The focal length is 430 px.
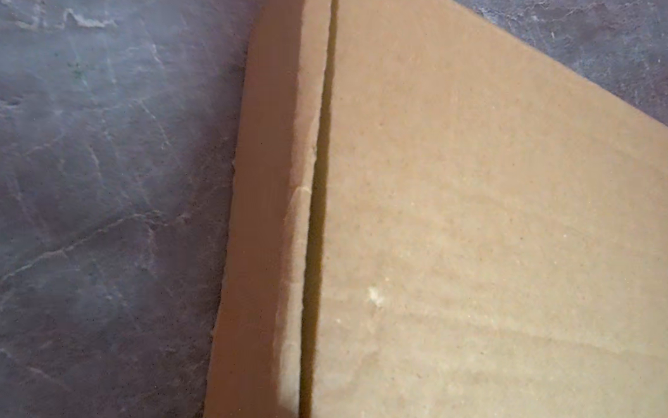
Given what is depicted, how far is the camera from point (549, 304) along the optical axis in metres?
0.158

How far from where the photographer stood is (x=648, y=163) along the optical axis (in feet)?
0.718

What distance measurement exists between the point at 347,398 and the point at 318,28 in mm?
92

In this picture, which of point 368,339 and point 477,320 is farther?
point 477,320

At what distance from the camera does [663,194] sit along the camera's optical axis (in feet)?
0.728

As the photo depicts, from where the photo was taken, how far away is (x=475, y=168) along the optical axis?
0.491 feet

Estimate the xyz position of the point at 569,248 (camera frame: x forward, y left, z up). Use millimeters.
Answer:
(171, -82, -14)

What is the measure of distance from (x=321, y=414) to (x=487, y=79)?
121mm

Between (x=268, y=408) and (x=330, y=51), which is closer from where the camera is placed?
(x=268, y=408)

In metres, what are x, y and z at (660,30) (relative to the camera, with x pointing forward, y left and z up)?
(0.392, -0.243, 0.126)

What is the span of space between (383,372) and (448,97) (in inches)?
3.32

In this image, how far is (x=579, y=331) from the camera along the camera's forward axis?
0.540 feet

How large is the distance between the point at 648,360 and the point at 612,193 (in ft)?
0.203

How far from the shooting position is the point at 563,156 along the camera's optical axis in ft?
0.593

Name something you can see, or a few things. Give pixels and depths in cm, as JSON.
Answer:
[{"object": "lid", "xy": [505, 258], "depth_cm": 14.9}]

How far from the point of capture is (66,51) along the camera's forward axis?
5.11 inches

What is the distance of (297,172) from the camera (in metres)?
0.109
